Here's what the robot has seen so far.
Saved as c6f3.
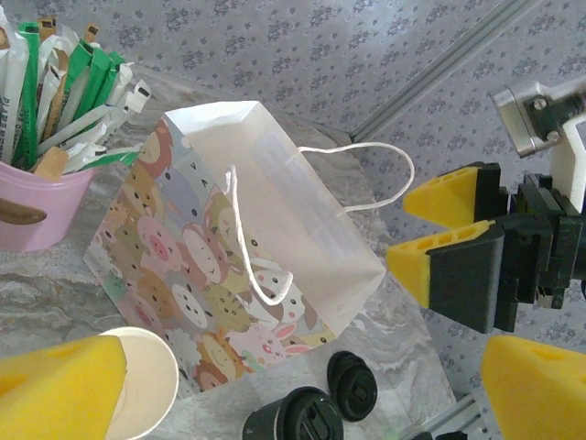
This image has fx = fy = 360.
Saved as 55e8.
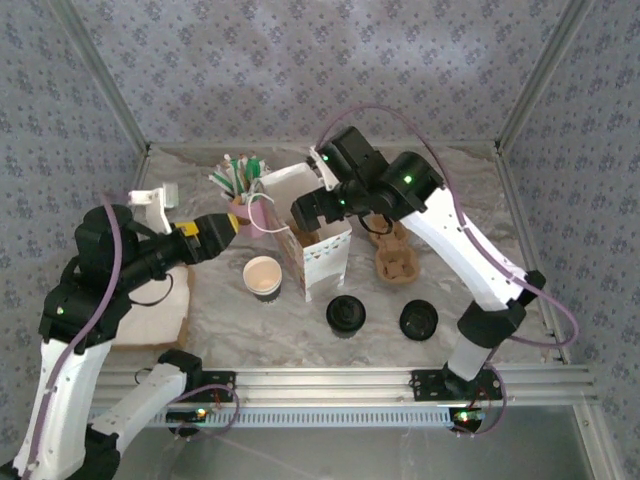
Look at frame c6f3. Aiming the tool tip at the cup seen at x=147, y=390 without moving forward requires 0.15 m to the left and 0.23 m down.
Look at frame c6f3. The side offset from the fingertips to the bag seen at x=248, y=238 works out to 0.04 m to the left.
